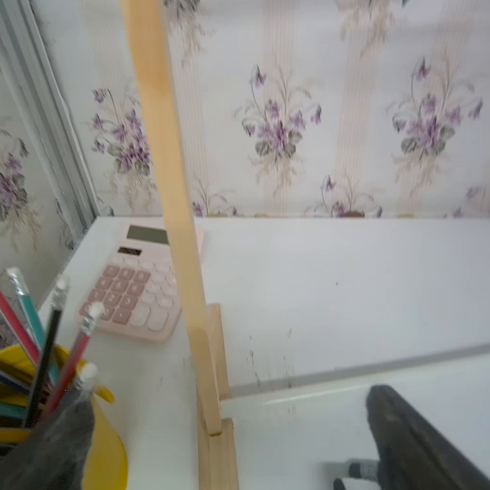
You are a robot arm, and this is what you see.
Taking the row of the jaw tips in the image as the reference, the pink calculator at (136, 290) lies above it.
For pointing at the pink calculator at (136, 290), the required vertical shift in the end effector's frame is down.
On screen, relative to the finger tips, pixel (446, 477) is lower.
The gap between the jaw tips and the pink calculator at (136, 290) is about 29.5 cm.
